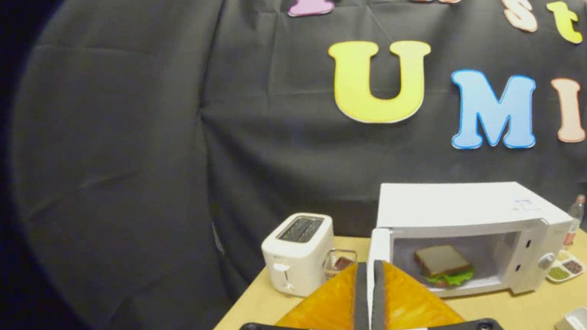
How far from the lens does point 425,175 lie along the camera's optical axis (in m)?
0.733

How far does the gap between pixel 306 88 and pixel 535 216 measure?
0.792m

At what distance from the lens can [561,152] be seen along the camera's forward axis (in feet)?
1.657

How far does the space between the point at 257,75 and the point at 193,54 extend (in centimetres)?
28.9

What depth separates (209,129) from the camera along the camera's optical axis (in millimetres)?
911

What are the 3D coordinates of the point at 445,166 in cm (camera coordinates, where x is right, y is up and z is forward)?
(51.5, -0.9, 70.7)

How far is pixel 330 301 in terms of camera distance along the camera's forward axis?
3.92 inches

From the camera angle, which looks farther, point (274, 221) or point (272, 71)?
point (274, 221)

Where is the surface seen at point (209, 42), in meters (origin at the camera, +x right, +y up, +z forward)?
(-0.393, 0.551, 0.848)

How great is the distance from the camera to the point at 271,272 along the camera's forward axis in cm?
54.7

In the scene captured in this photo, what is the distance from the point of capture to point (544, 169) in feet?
1.819

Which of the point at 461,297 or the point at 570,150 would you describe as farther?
the point at 570,150

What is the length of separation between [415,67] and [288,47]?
18.44 inches

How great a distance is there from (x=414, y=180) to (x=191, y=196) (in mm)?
807

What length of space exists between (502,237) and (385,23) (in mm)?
883

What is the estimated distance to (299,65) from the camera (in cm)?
80.1

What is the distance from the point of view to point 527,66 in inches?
20.24

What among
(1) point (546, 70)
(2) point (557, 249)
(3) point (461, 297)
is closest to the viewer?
(2) point (557, 249)

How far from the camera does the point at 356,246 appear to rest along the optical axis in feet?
2.478

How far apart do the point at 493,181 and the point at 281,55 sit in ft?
3.144

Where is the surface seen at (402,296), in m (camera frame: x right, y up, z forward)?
(0.047, -0.074, 0.093)

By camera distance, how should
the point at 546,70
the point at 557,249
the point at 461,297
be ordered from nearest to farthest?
1. the point at 557,249
2. the point at 461,297
3. the point at 546,70

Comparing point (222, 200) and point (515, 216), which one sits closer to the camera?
point (515, 216)
